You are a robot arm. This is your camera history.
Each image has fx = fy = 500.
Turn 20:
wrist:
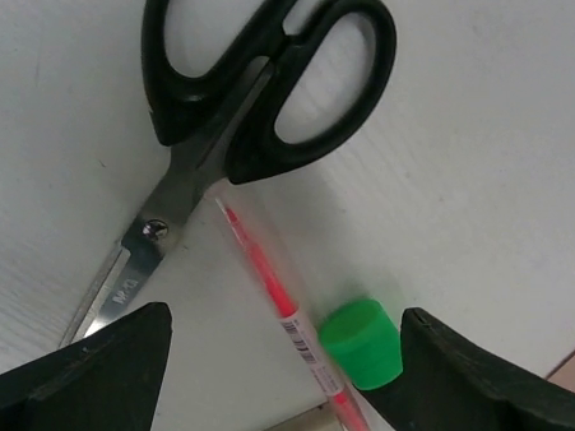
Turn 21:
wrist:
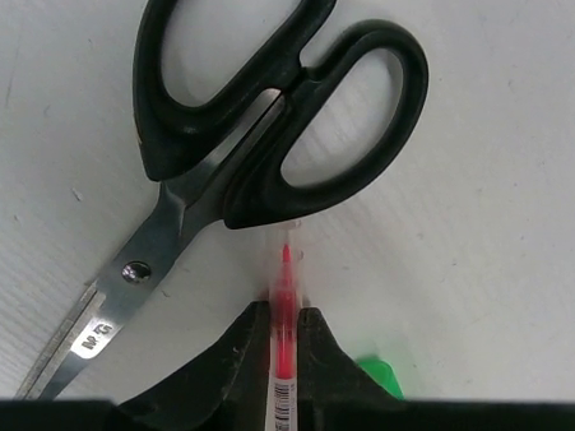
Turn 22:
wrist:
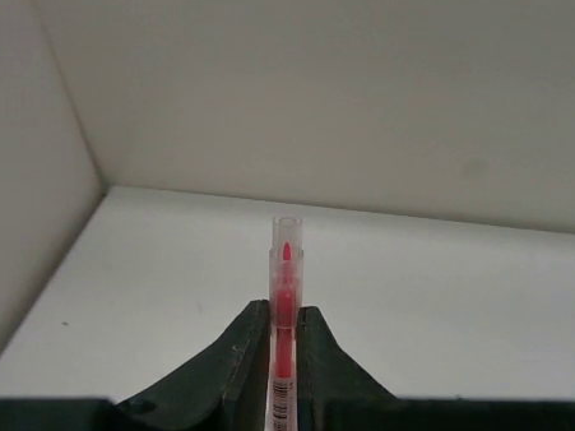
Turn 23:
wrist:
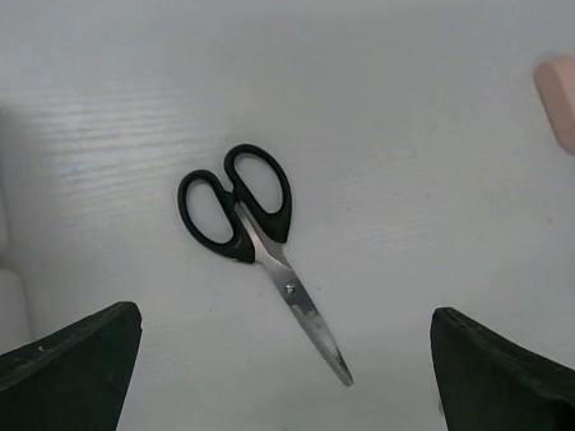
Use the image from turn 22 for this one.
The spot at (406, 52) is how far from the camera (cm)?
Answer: 51.9
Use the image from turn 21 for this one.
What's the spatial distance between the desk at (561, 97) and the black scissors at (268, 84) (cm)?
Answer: 8.0
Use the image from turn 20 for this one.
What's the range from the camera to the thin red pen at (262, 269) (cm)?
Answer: 16.3
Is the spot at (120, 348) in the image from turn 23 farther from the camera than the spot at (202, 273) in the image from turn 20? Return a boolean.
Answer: false
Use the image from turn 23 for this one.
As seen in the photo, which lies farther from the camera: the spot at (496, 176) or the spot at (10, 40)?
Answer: spot at (496, 176)
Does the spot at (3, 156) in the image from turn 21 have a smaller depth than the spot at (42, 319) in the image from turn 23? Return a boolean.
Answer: true
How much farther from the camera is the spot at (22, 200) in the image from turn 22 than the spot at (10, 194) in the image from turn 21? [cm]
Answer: 47.2
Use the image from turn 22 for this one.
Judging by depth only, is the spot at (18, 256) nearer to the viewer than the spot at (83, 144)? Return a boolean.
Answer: true
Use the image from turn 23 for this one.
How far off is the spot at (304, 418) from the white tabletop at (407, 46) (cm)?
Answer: 23.9
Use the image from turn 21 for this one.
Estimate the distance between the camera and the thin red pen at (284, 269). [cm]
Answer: 14.1
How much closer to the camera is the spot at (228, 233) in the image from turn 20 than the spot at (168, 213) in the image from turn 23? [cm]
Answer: 12.9
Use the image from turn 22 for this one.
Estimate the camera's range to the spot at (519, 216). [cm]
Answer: 62.5
